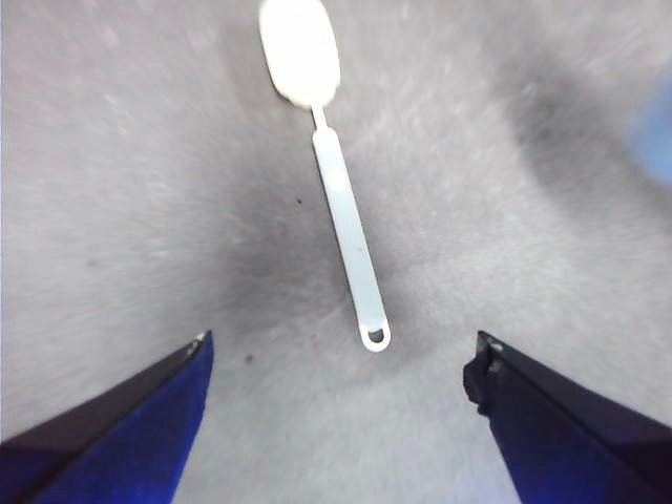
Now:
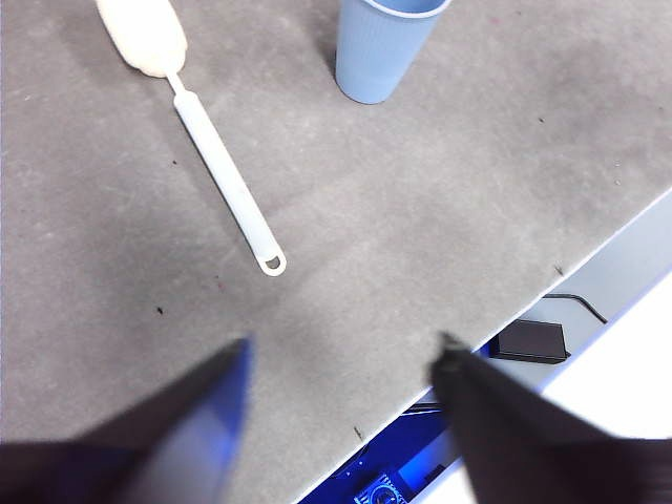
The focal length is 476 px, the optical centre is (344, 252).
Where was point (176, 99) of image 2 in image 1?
[316, 134]
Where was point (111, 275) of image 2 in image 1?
[211, 310]
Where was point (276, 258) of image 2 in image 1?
[380, 331]
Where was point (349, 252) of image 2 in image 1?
[462, 342]
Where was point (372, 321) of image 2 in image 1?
[472, 433]
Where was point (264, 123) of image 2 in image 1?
[400, 175]
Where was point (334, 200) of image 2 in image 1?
[458, 277]
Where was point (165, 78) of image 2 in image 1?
[310, 110]
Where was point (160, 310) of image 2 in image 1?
[250, 359]
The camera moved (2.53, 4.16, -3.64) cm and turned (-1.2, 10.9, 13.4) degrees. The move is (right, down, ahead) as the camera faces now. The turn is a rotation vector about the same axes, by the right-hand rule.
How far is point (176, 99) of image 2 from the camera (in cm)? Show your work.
Match in image 1: (316, 134)
Lens distortion: small
Without the rotation = (316, 134) rotated by (1.2, -10.9, -13.4) degrees = (194, 140)
Parallax in y = 140 - 99 = 41 px
Pixels from centre = 140 - 252 = -112 px
Depth = (focal length * move down - pixels from centre * move ahead) / parallax = (476 * 4.16 - (-112) * (-3.64)) / 41 = (1980.16 - 407.68) / 41 = 1572.48 / 41 = 38.4 cm
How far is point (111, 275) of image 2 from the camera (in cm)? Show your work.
Match in image 1: (211, 310)
Lens distortion: small
Without the rotation = (211, 310) rotated by (1.2, -10.9, -13.4) degrees = (126, 346)
Parallax in y = 346 - 275 = 71 px
Pixels from centre = 346 - 252 = 94 px
Depth = (focal length * move down - pixels from centre * move ahead) / parallax = (476 * 4.16 - 94 * (-3.64)) / 71 = (1980.16 - (-342.16)) / 71 = 2322.32 / 71 = 32.7 cm
